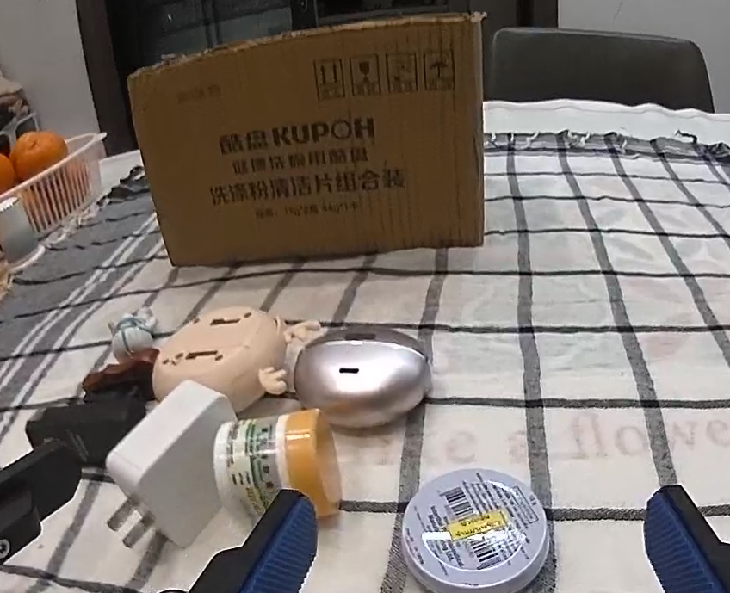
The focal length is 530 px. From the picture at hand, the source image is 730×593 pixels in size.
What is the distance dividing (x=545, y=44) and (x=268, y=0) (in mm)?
1142

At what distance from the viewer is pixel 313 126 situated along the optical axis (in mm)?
313

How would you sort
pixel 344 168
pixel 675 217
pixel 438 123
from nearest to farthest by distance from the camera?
pixel 438 123, pixel 344 168, pixel 675 217

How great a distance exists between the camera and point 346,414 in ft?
0.715

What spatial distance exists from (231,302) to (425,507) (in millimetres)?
216

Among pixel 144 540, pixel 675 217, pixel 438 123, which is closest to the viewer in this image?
pixel 144 540

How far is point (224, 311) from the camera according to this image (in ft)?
0.888

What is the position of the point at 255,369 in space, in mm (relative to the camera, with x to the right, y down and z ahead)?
(-49, 31, 232)

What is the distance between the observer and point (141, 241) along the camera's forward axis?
469 millimetres

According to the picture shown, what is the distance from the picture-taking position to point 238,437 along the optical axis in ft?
0.602

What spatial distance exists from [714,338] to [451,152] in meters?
0.185

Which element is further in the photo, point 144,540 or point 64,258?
point 64,258

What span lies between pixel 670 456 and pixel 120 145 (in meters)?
2.032

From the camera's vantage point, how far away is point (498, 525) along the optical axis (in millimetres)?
157

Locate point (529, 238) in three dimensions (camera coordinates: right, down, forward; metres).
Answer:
(0.112, -0.041, 0.352)

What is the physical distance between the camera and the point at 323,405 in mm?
222

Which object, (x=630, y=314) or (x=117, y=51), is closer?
(x=630, y=314)

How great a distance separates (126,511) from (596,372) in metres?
0.218

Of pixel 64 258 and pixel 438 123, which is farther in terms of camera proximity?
pixel 64 258

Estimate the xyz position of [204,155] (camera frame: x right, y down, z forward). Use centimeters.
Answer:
(-10.9, -9.4, 33.5)

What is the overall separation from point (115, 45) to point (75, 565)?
195.8cm

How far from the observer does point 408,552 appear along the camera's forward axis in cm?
15.5

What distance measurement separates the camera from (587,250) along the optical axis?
328 millimetres
